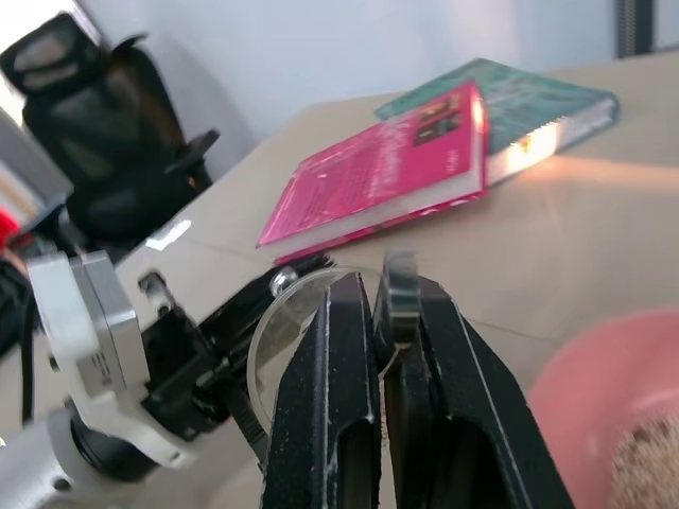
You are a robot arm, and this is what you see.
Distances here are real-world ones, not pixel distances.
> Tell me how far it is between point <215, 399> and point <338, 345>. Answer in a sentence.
Point <338, 345> lies at a distance from point <215, 399> of about 15.0 centimeters.
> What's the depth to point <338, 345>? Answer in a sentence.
The camera is separated from point <338, 345> by 6.7 centimeters.
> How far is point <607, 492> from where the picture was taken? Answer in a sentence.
Point <607, 492> is at a depth of 18.1 centimeters.
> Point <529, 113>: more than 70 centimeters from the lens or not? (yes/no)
no
